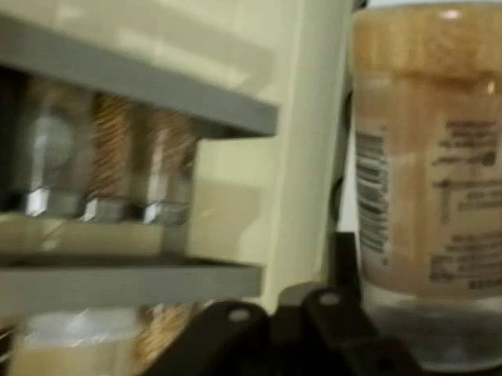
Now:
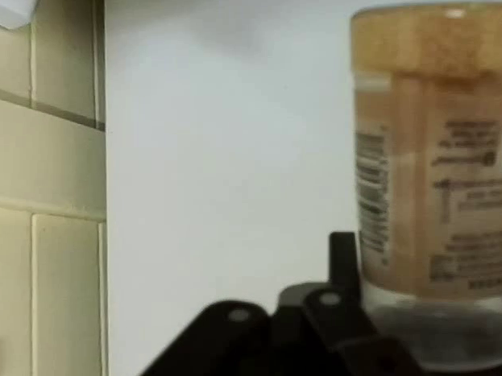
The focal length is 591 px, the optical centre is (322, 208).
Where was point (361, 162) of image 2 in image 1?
moved
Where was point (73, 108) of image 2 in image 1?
out of view
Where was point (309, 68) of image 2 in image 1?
out of view
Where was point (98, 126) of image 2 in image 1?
out of view
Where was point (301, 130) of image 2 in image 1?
out of view
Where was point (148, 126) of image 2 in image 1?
out of view
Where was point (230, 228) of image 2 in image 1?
out of view
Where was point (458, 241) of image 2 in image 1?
moved
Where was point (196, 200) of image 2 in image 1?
out of view
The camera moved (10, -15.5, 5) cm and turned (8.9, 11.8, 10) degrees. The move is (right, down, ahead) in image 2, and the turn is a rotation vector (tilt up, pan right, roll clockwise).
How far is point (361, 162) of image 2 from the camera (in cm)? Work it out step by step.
In image 1: it moved, so can't triangulate
Depth: about 13.5 cm
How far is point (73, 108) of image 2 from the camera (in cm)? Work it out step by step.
In image 1: out of view, so can't triangulate
Depth: about 64.5 cm
